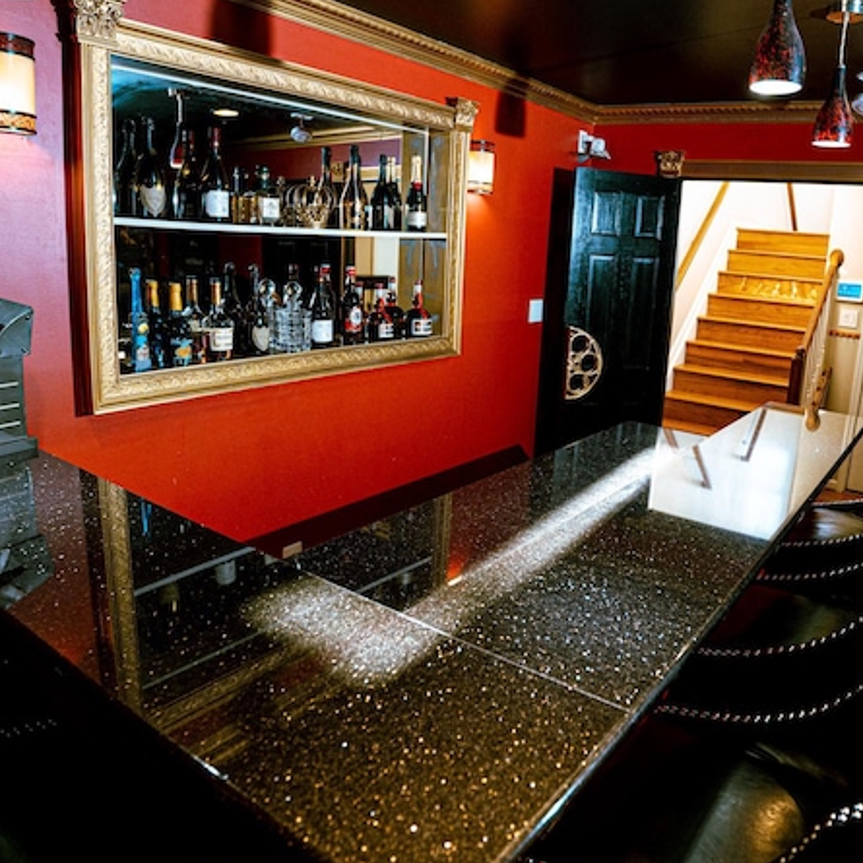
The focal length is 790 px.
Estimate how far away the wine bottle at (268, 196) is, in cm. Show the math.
Endpoints: (266, 165), (266, 226)
Physical size: about 23.2 cm
Apparent size = 226 - 165 = 61 px
Distance = focal length * physical size / apparent size = 790 * 23.2 / 61 = 300.5 cm
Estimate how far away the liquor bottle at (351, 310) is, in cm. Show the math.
Endpoints: (350, 265), (353, 344)
Physical size: about 36.5 cm
Apparent size = sqrt((353 - 350)^2 + (344 - 265)^2) = 79 px
Distance = focal length * physical size / apparent size = 790 * 36.5 / 79 = 365.0 cm
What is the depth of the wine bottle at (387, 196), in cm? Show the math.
Endpoints: (383, 154), (386, 230)
Physical size: about 36.5 cm
Apparent size = sqrt((386 - 383)^2 + (230 - 154)^2) = 76 px
Distance = focal length * physical size / apparent size = 790 * 36.5 / 76 = 379.4 cm
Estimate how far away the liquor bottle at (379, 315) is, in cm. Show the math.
Endpoints: (381, 281), (380, 341)
Physical size: about 28.0 cm
Apparent size = sqrt((381 - 380)^2 + (341 - 281)^2) = 60 px
Distance = focal length * physical size / apparent size = 790 * 28.0 / 60 = 368.7 cm
